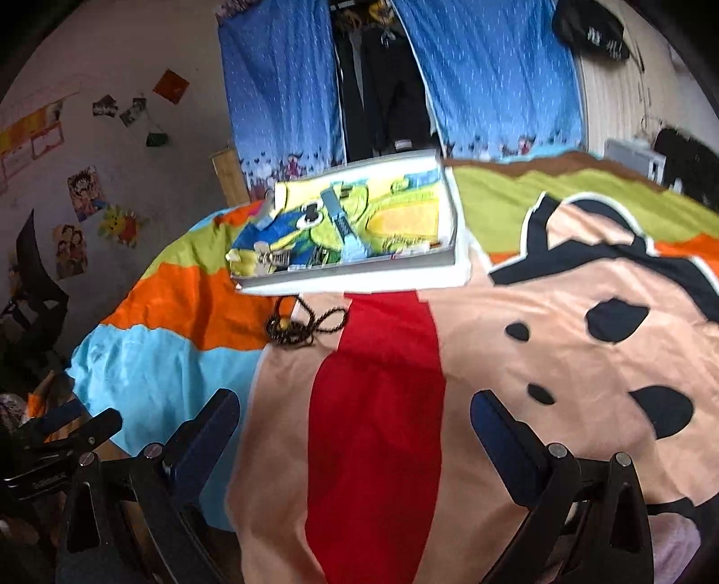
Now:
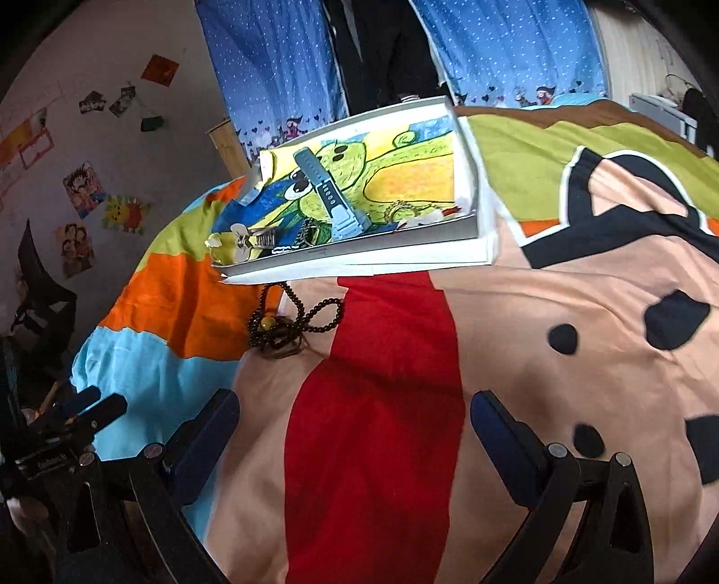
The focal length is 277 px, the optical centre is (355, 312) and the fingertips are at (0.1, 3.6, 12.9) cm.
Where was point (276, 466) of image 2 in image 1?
[300, 427]
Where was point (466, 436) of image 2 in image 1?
[447, 408]
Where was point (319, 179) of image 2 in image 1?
[335, 212]
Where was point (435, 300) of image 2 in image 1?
[421, 310]
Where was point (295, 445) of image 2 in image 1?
[316, 412]
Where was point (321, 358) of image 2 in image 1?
[330, 351]
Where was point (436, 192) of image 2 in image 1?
[424, 230]
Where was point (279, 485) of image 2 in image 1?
[303, 443]
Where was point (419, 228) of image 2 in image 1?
[410, 257]
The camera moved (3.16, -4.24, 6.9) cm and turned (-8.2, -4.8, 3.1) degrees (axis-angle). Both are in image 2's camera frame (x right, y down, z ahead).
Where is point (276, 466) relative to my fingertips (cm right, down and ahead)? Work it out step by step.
In image 1: (300, 427)
Lens distortion: too large to triangulate
Depth by eye ≈ 16.6 cm
Right of the camera ≈ -5.5 cm
Down from the camera ≈ 10.7 cm
Offset = (right, down, depth) - fingertips = (-5.5, 10.7, 16.6) - (0.1, 3.6, 12.9) = (-5.6, 7.1, 3.7) cm
Is that point where the fingertips would close? no
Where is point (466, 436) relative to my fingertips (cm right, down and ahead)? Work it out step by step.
In image 1: (447, 408)
Lens distortion: too large to triangulate
Depth by eye ≈ 15.1 cm
Right of the camera ≈ 7.0 cm
Down from the camera ≈ 7.8 cm
Offset = (right, down, depth) - fingertips = (7.0, 7.8, 15.1) - (0.1, 3.6, 12.9) = (6.9, 4.2, 2.2) cm
Is that point where the fingertips would close? no
